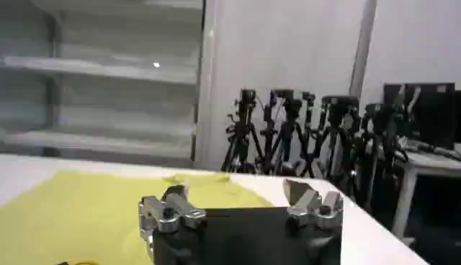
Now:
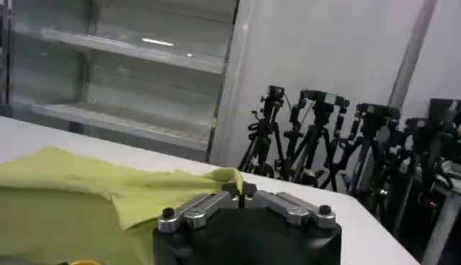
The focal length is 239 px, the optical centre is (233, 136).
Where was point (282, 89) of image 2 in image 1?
[253, 92]
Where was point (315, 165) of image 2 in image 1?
[292, 158]
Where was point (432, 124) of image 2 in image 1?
[386, 108]
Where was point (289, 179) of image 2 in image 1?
[270, 173]
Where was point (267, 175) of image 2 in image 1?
[250, 172]
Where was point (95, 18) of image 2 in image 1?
[58, 39]
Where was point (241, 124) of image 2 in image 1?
[219, 128]
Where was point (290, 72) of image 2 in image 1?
[258, 73]
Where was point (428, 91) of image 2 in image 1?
[382, 77]
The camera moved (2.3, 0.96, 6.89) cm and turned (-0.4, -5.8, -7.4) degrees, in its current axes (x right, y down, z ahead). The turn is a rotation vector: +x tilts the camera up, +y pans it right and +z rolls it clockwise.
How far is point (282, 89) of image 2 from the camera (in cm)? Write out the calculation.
Match in image 1: (253, 92)
Lens distortion: small
With the camera's turn undone = (253, 92) rotated by (0.4, 5.8, 7.4) degrees = (283, 94)
Disparity in y = 94 - 89 = 5 px, too small to triangulate
Depth ~ 110.4 cm
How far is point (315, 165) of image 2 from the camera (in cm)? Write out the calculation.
Match in image 1: (292, 158)
Lens distortion: small
With the camera's turn undone = (292, 158) rotated by (0.4, 5.8, 7.4) degrees = (315, 166)
Disparity in y = 166 - 165 = 1 px, too small to triangulate
Depth ~ 154.7 cm
